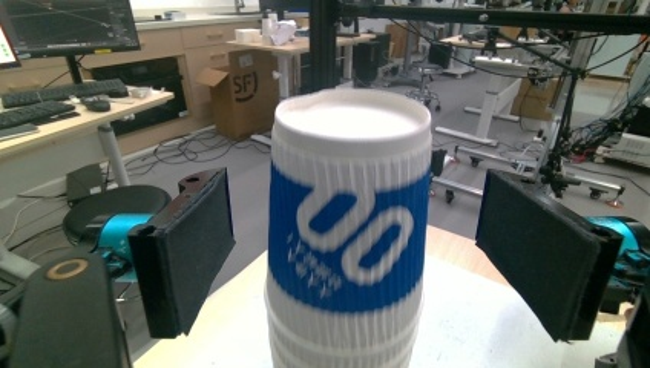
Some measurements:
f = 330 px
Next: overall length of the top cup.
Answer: 92 millimetres
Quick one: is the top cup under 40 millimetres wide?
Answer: no
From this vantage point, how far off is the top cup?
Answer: 114 millimetres
